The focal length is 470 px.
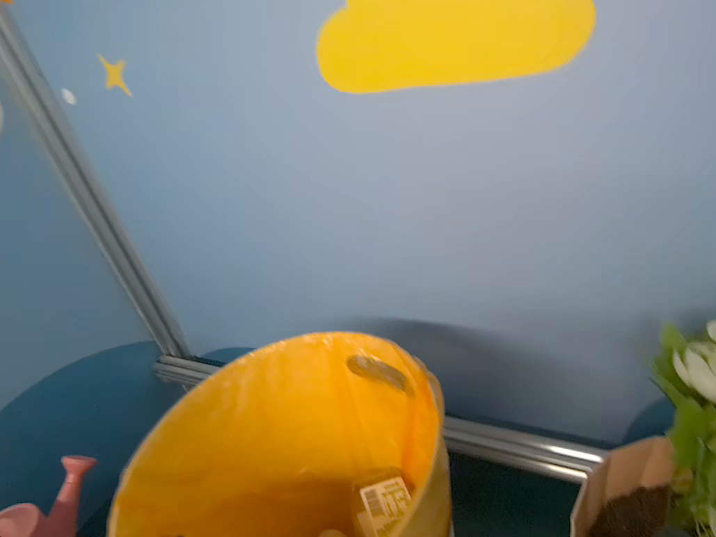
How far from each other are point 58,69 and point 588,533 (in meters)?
0.800

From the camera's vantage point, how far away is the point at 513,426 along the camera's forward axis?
607 mm

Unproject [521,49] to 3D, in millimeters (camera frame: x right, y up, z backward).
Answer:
(134, 164, -373)

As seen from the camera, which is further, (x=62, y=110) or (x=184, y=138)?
(x=62, y=110)

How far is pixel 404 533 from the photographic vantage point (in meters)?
0.286

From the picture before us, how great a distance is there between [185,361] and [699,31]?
2.859 feet

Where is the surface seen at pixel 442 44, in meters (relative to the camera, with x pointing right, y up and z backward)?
(0.075, 0.178, -0.401)

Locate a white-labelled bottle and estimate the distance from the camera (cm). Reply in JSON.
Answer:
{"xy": [383, 499], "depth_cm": 49.3}

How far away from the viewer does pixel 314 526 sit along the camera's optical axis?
0.543 m

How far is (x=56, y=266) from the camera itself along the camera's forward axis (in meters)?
0.751

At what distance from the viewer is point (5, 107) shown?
694mm

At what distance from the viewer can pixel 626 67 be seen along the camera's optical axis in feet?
1.128

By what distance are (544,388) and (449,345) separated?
0.126 metres

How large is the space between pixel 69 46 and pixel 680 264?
0.723 metres

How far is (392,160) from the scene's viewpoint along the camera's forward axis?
0.483m

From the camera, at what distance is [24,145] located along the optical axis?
2.343 feet

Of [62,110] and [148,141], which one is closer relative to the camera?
[148,141]
